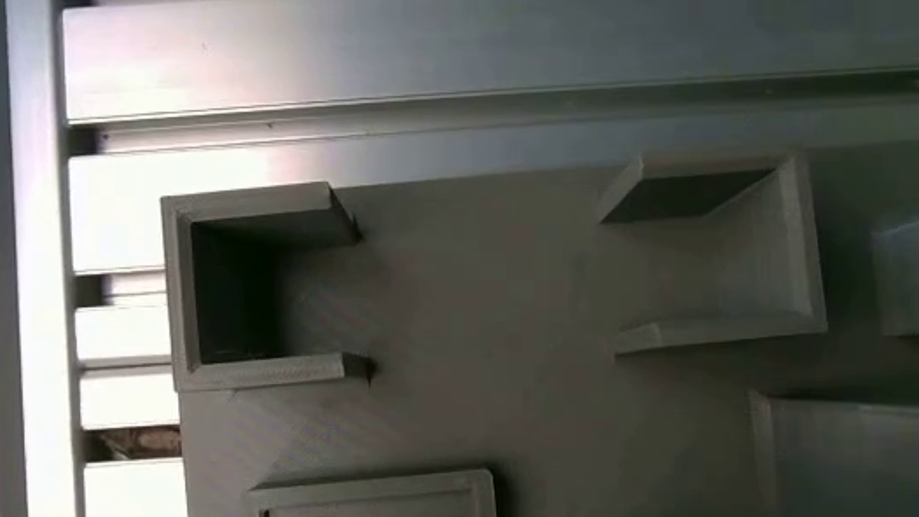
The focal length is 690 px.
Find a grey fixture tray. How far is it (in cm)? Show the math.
Location: (231, 243)
Edge pixels: (258, 191), (271, 384)
Size in the image = √((271 - 258)² + (384 - 191)²) = 193 px
Real size ≈ 3.9 cm
Distance from the camera = focal length · real size / size in the image = 690 · 3.9 / 193 = 13.9 cm
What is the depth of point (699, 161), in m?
0.14
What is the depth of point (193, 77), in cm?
18.1
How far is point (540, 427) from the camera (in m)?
0.17
